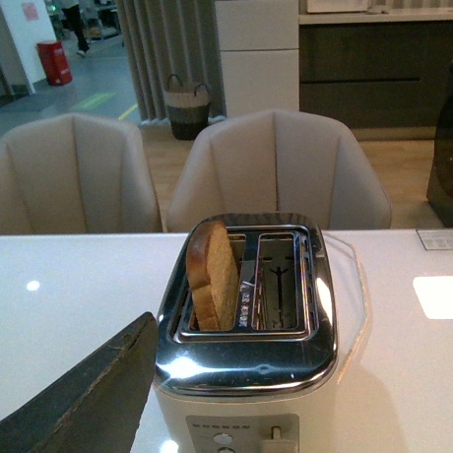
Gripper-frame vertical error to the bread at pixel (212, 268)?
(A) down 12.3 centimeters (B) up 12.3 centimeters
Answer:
A
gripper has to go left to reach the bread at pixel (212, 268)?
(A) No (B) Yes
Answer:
B
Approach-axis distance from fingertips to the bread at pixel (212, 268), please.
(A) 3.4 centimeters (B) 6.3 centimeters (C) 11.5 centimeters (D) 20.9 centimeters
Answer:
D
